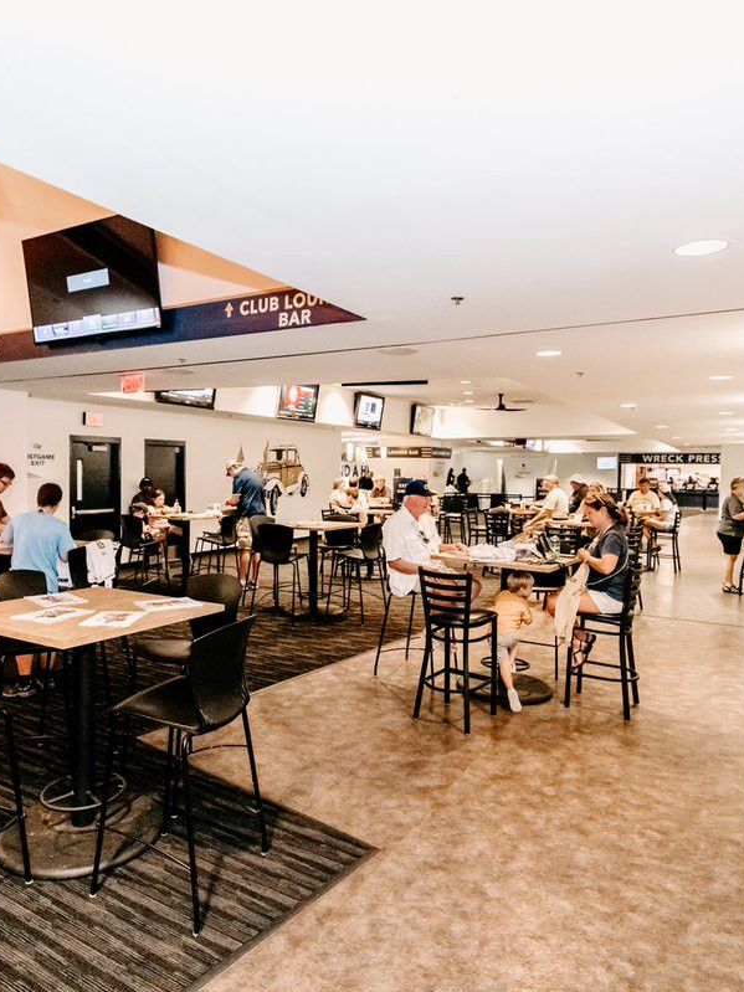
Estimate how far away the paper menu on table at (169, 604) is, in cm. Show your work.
Opposite edges: (137, 606), (204, 602)
True size: about 32.6 cm
Size in pixels = sqrt((204 - 137)^2 + (606 - 602)^2) = 67 px
Focal length: about 670 px
Depth = focal length * true size / size in pixels = 670 * 32.6 / 67 = 326.0 cm
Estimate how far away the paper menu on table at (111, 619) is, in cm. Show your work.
Opposite edges: (78, 625), (145, 613)
True size: about 29.8 cm
Size in pixels = sqrt((145 - 78)^2 + (625 - 613)^2) = 68 px
Depth = focal length * true size / size in pixels = 670 * 29.8 / 68 = 293.6 cm
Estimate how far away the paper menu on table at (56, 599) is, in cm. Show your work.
Opposite edges: (29, 600), (86, 598)
True size: about 28.5 cm
Size in pixels = sqrt((86 - 29)^2 + (600 - 598)^2) = 57 px
Depth = focal length * true size / size in pixels = 670 * 28.5 / 57 = 335.0 cm
